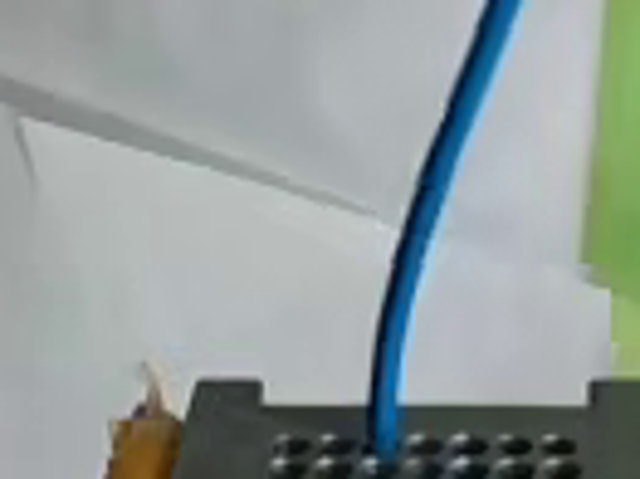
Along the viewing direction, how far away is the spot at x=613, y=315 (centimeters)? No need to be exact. Looks like 38 cm.
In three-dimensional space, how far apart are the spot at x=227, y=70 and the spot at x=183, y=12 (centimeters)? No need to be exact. Roughly 2 cm.
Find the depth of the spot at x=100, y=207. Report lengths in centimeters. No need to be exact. It's about 46 cm away.
